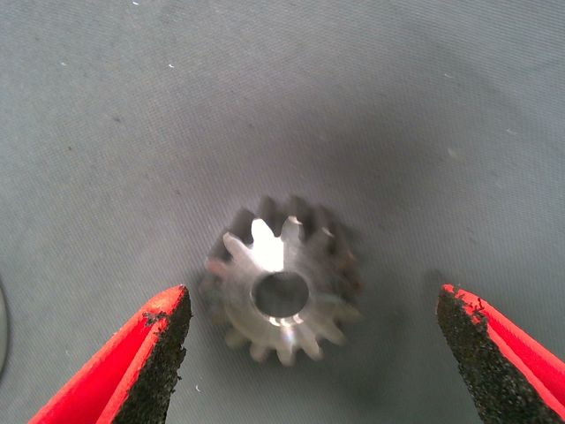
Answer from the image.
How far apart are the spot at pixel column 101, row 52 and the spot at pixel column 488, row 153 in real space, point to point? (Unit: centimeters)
11.3 centimeters
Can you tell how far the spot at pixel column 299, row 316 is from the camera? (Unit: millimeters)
92 millimeters
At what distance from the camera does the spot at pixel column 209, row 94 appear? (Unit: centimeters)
9.6 centimeters
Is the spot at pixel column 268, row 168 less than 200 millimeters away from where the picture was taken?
yes
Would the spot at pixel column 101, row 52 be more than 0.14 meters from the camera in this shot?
no
